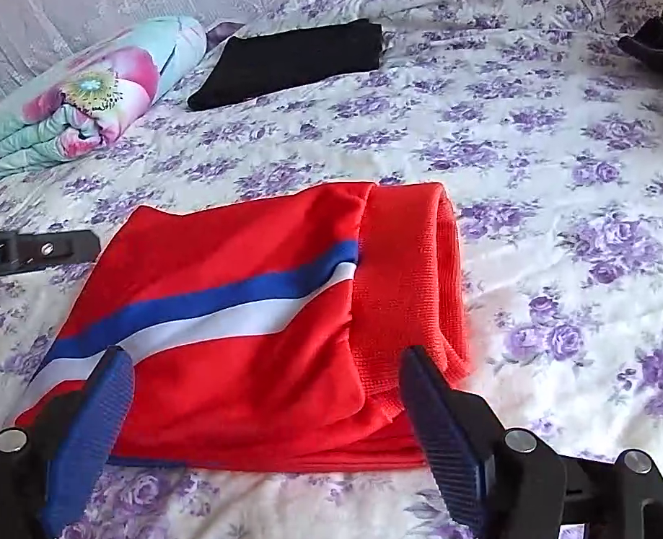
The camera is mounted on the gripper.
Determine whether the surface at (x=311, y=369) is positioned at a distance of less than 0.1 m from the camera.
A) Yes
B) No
B) No
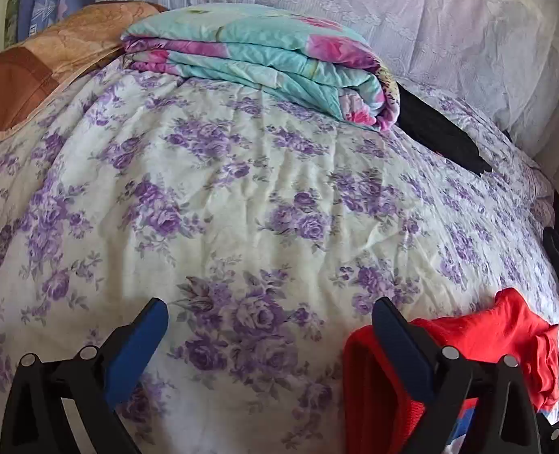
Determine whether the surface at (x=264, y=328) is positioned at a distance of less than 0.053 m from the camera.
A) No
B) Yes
A) No
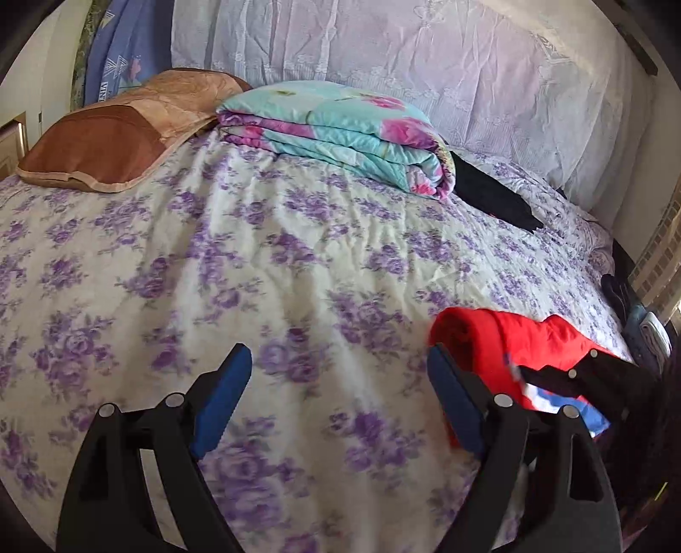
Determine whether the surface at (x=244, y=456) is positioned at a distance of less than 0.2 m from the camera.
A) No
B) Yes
B) Yes
